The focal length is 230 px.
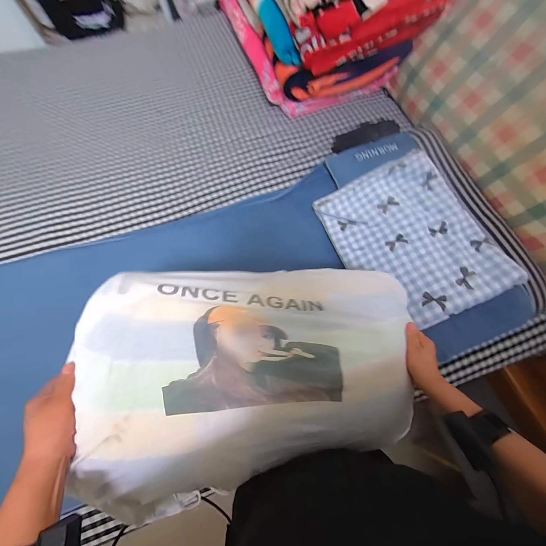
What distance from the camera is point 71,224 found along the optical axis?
29.89 inches

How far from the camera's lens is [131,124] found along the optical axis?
3.000ft

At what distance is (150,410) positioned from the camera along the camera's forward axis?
0.320m

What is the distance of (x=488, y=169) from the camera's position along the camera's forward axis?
2.392 feet

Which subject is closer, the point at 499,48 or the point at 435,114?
the point at 499,48

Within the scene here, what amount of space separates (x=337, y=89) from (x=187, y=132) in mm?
590

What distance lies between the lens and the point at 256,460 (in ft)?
1.259

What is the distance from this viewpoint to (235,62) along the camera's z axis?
106.6 centimetres

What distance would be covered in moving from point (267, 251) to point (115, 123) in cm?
80.2

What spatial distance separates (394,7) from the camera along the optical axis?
65.4 cm

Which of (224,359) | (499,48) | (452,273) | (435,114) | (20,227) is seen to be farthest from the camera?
(435,114)

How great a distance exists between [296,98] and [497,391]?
4.077 ft

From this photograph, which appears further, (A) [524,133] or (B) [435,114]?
(B) [435,114]

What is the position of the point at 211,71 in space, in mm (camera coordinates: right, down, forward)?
(-273, -896, 1032)

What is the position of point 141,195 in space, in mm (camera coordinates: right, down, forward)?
(-454, -266, 800)

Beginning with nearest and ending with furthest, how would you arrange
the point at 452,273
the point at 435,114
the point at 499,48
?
the point at 452,273
the point at 499,48
the point at 435,114

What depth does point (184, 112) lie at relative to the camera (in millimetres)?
937

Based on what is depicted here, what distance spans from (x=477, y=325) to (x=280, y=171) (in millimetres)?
737

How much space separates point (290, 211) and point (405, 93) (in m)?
0.646

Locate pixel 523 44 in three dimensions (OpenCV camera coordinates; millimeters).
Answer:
(659, -602, 609)

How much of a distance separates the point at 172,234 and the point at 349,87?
0.857 meters

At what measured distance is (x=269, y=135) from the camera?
34.79 inches
